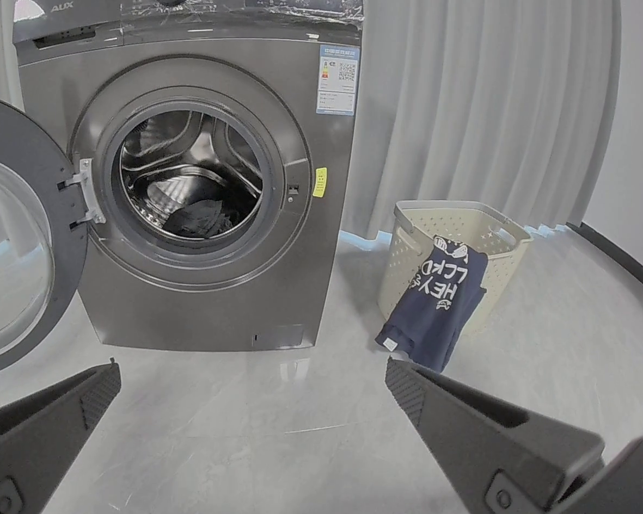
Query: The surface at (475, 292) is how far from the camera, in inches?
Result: 26.6 inches
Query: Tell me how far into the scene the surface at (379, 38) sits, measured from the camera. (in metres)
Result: 0.871 metres
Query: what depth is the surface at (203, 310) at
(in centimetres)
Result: 60.3 centimetres
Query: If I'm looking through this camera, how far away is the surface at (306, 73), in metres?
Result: 0.387 metres
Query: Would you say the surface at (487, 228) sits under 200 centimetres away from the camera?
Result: Yes
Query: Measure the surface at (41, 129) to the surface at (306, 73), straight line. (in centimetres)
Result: 43.6 centimetres
